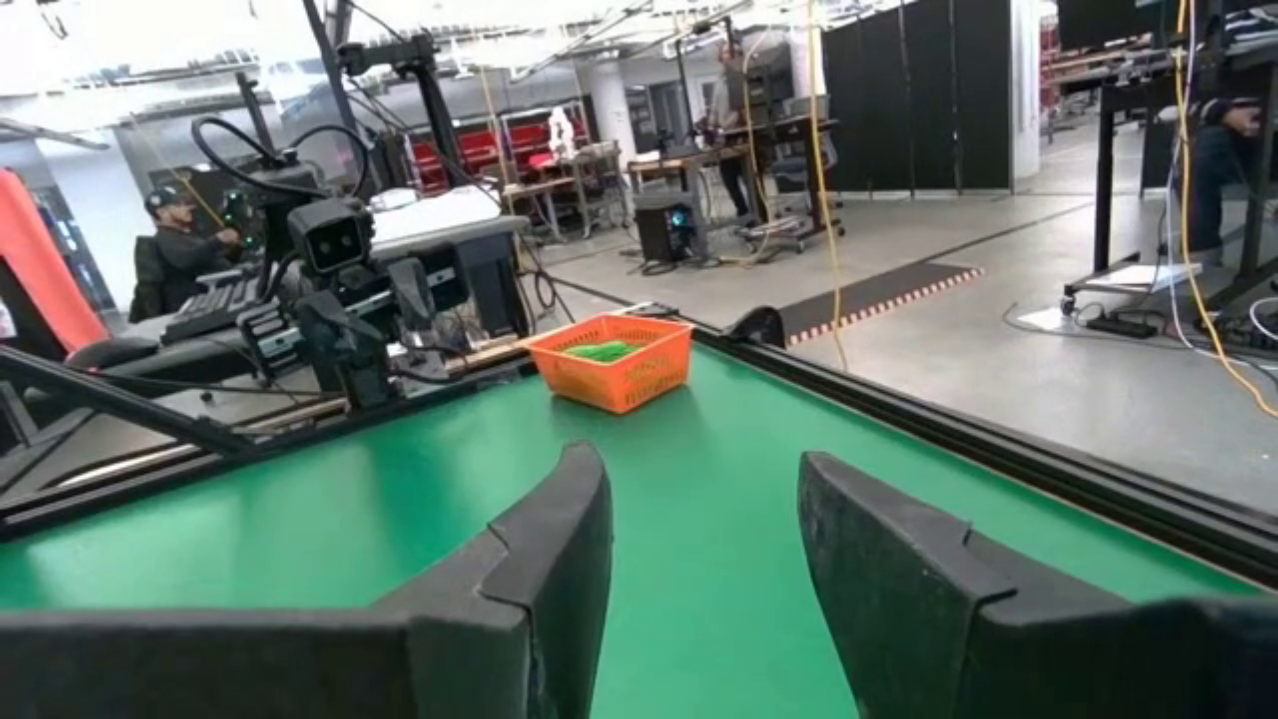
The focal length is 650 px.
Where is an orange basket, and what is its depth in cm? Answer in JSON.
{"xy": [620, 386], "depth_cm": 60.0}
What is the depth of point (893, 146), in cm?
578.1
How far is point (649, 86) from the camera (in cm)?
561.7
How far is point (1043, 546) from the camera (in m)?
0.338
